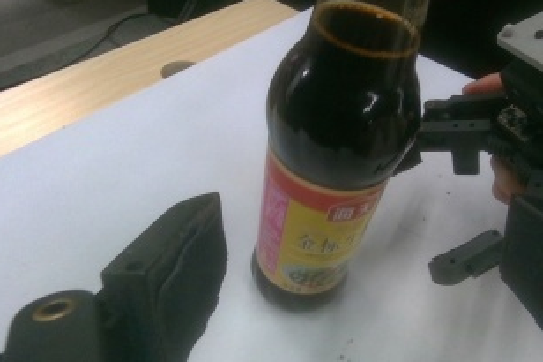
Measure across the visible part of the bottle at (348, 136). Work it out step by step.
True size: about 5.9 cm
Opposite edges: (269, 129), (415, 142)
Size in pixels = sqrt((415 - 269)^2 + (142 - 129)^2) = 147 px
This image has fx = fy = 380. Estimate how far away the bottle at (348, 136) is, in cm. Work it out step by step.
Distance = focal length * true size / size in pixels = 380 * 5.9 / 147 = 15.3 cm
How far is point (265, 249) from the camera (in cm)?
21.6
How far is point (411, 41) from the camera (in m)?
0.129
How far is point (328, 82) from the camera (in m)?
0.135
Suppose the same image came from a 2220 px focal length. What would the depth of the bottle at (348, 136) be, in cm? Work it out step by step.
Distance = focal length * true size / size in pixels = 2220 * 5.9 / 147 = 89.1 cm
